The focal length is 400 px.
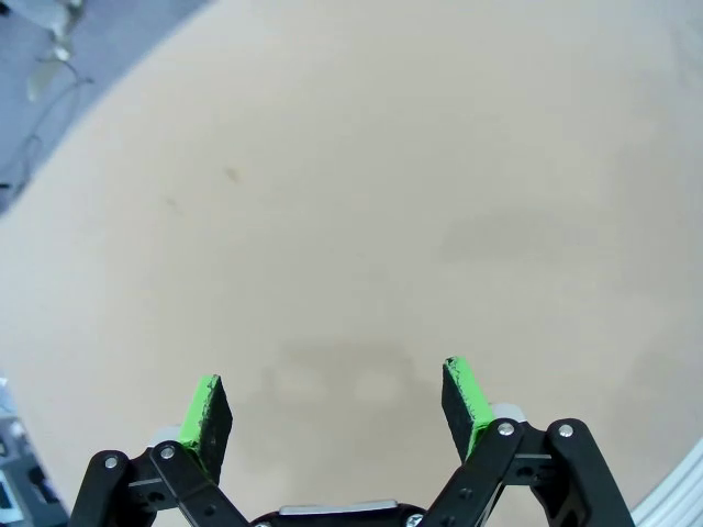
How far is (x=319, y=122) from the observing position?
0.965ft

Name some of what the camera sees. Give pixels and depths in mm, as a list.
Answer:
- bare tan table (363,198): 283 mm

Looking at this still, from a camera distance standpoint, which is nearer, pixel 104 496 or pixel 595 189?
pixel 104 496

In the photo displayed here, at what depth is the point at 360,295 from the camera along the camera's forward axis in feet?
0.904

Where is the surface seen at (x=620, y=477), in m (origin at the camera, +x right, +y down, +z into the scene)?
(0.195, 0.145, 0.228)

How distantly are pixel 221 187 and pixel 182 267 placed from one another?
0.072 meters

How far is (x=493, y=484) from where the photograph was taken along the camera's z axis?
0.258ft

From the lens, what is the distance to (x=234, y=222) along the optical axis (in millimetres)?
297

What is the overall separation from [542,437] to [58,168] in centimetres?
48.1

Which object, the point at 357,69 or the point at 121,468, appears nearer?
the point at 121,468

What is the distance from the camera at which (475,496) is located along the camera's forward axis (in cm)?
7.5

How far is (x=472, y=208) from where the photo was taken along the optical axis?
0.270 m

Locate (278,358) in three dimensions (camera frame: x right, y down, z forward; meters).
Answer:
(-0.059, 0.054, 0.279)

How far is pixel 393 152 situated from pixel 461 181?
55mm

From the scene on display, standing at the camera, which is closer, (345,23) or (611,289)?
(611,289)

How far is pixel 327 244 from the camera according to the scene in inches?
11.16

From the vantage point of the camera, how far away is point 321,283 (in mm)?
281

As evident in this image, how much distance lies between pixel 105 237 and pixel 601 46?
0.487 metres
